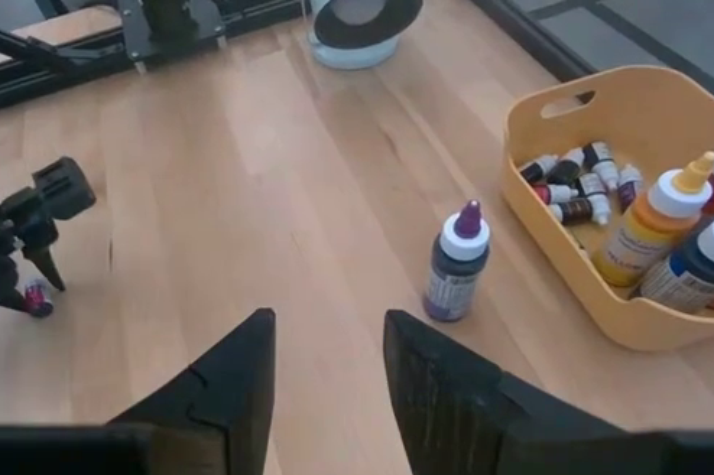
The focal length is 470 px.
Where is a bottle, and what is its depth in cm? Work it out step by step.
Pixel: (661, 215)
Opposite edges: (639, 195), (681, 237)
Size in pixels = √((681 − 639)² + (237 − 195)²) = 59 px
True size ≈ 3.5 cm
Distance from the camera = focal length × true size ÷ size in pixels = 470 × 3.5 ÷ 59 = 27.9 cm
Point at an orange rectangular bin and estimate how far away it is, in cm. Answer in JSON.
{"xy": [661, 121], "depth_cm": 37.3}
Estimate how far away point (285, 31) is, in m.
0.600
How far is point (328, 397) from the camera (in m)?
0.337
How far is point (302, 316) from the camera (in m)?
0.375
